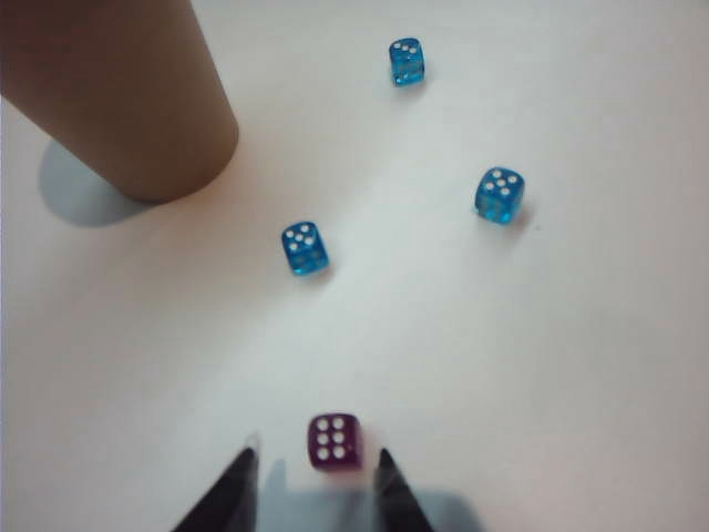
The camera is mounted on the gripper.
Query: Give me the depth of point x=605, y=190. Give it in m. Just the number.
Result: 0.155
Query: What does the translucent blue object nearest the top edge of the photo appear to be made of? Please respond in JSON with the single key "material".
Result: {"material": "plastic"}
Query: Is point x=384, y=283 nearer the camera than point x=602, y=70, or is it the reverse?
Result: point x=384, y=283
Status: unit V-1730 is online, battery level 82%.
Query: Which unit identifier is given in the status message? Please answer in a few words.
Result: Unit V-1730
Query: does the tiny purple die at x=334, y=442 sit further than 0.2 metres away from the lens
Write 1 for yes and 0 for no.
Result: 0
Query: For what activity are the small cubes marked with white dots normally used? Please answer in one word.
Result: Gaming
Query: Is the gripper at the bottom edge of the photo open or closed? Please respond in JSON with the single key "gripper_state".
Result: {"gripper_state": "open"}
